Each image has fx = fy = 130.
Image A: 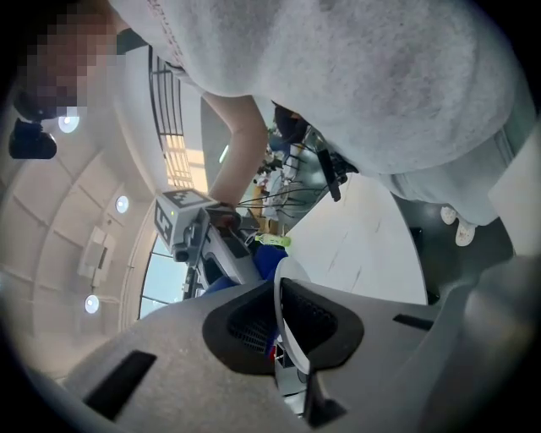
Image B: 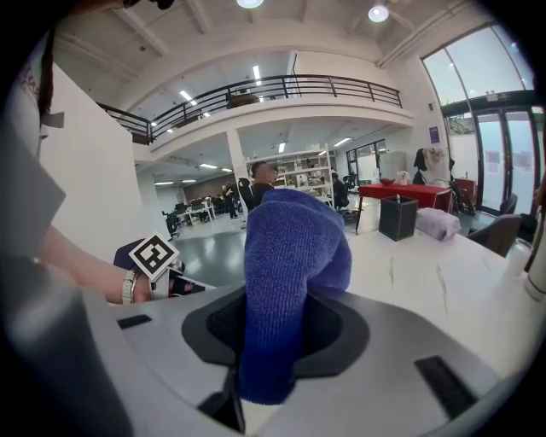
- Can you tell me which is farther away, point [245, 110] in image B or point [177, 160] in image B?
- Of point [245, 110] in image B and point [177, 160] in image B, the one farther from the camera is point [177, 160] in image B.
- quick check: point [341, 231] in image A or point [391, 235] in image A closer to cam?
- Of point [341, 231] in image A and point [391, 235] in image A, nearest the camera position is point [391, 235] in image A.
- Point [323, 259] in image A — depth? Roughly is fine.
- The z-distance from the camera to point [323, 259] in image A is 579 mm.
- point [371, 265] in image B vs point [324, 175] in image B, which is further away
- Between point [371, 265] in image B and point [324, 175] in image B, the more distant from the lens is point [324, 175] in image B.
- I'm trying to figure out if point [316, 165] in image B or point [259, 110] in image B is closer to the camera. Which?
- Out of point [316, 165] in image B and point [259, 110] in image B, closest to the camera is point [259, 110] in image B.
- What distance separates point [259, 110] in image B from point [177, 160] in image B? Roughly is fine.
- In the real scene, point [259, 110] in image B and point [177, 160] in image B are separated by 3336 mm, point to point.
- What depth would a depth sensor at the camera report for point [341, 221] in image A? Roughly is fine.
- Measured from the camera, point [341, 221] in image A is 539 mm away.
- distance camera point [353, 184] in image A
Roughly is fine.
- The camera sees point [353, 184] in image A at a depth of 513 mm.
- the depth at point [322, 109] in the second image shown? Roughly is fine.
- Point [322, 109] in the second image shown has a depth from the camera of 2394 mm.
